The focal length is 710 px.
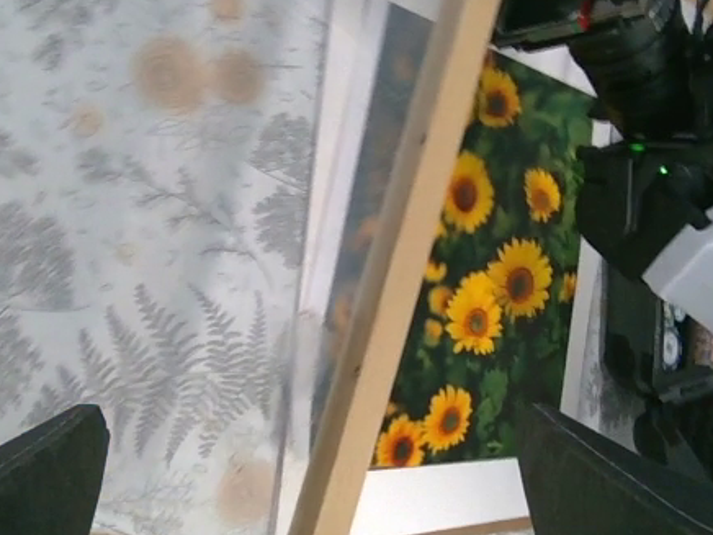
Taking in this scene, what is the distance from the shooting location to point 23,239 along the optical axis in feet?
1.068

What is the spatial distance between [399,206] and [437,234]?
201 mm

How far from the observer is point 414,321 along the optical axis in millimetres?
486

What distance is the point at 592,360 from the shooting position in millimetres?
627

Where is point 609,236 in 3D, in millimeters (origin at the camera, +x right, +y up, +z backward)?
(151, 18, -431)

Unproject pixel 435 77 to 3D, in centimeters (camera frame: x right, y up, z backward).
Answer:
(3.3, 8.0, -30.8)

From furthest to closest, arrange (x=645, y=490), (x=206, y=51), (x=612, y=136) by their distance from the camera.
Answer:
(x=612, y=136)
(x=206, y=51)
(x=645, y=490)

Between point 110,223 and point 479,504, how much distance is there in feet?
1.165

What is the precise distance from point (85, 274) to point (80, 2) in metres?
0.130

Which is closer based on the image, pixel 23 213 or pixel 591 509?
pixel 591 509

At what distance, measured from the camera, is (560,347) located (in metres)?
0.592

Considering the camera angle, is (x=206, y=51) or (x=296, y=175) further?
(x=296, y=175)

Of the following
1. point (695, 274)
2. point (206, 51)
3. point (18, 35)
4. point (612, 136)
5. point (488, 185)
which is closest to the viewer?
point (18, 35)

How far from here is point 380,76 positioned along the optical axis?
1.502 feet

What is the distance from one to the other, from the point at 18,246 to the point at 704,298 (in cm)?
37.0

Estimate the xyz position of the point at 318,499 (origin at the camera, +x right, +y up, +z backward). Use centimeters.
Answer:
(-1.6, -9.4, -27.8)

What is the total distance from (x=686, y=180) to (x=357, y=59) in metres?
0.205

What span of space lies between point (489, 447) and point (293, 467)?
0.610ft

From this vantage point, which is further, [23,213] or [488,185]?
[488,185]

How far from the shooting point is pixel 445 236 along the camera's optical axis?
50.1cm

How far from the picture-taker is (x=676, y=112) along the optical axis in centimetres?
39.5

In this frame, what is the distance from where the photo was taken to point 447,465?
51.3 cm

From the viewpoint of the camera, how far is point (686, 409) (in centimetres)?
64.1
